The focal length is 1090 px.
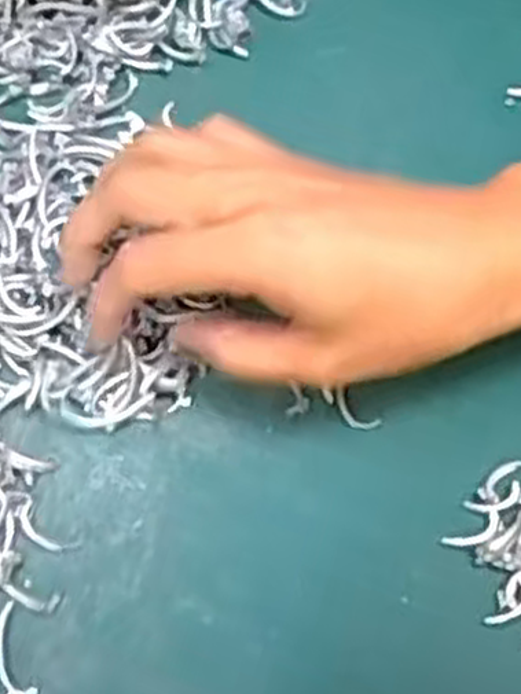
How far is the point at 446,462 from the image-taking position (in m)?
0.36

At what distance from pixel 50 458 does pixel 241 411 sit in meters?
0.07

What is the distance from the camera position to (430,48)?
44.7cm

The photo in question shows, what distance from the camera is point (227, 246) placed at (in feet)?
0.99

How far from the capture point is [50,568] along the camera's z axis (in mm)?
344

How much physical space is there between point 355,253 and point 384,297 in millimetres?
15

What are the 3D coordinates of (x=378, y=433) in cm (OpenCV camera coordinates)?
(3.9, 2.9, 36.9)

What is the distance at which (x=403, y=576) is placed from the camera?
35.1 centimetres

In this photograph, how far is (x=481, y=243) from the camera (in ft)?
1.02

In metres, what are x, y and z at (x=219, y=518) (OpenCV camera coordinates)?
(-0.014, 0.056, 0.359)

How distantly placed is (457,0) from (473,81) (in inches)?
1.91

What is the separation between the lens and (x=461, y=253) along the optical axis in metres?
0.31

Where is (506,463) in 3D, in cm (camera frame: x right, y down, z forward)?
(7.9, 3.8, 36.4)

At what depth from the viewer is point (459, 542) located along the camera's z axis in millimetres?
354

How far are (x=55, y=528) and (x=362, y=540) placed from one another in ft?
0.33

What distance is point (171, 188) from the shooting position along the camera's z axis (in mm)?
322
